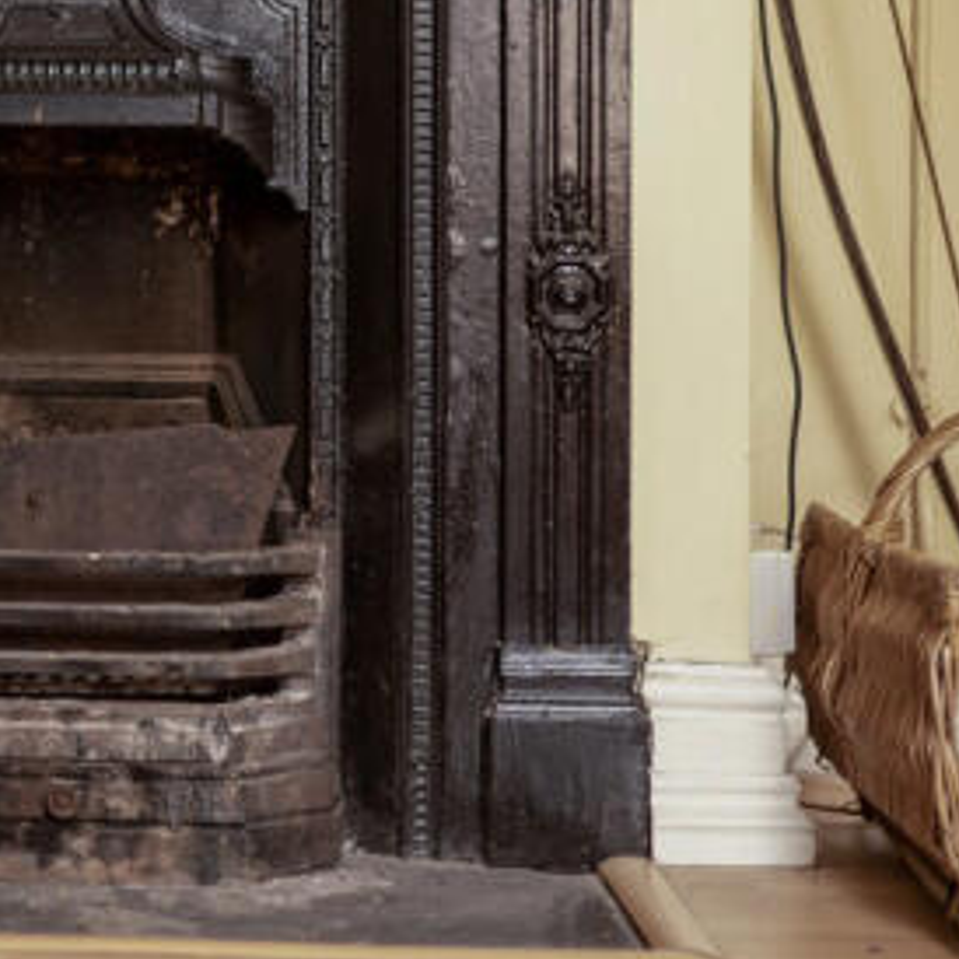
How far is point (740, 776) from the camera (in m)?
2.677
